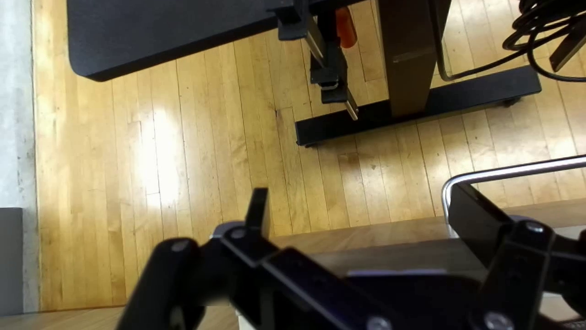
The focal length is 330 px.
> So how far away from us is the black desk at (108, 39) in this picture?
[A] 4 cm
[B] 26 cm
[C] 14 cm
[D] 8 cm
[B] 26 cm
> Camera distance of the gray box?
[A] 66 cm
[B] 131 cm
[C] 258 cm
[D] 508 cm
[B] 131 cm
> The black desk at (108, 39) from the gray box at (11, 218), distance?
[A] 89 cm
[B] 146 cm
[B] 146 cm
